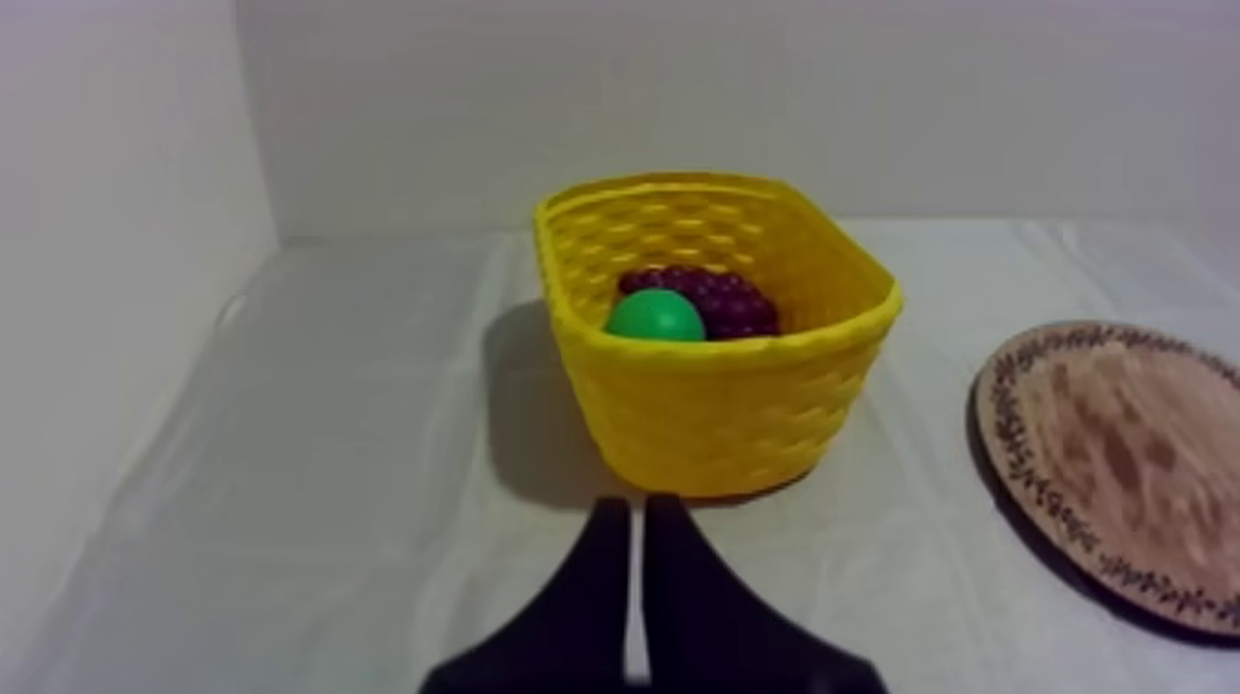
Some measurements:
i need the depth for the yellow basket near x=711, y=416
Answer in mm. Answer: 357
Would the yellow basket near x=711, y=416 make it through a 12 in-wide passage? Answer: yes
